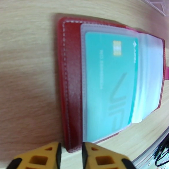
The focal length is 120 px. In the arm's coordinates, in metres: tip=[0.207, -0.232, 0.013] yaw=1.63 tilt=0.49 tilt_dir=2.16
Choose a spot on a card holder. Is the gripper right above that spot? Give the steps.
Card holder: pixel (69, 82)
Spot straight below the gripper: (71, 145)
Offset right in the image ≈ -0.003 m
Offset up in the image ≈ 0.052 m
Image right, in the arm's axes = (cos(yaw), sin(yaw)) = (cos(1.63), sin(1.63)) = (-0.059, 0.998)
Image up, in the arm's axes = (-sin(yaw), cos(yaw)) = (-0.998, -0.059)
Move = offset right × image right + offset up × image up = -0.003 × (-0.059, 0.998) + 0.052 × (-0.998, -0.059) = (-0.052, -0.006) m
Target = tip + move = (0.207, -0.232) + (-0.052, -0.006) = (0.155, -0.238) m
Length of the move = √((-0.052)² + (-0.006)²) = 0.052 m
Lined up (within 0.02 m)? 0.052 ≥ 0.02, so no
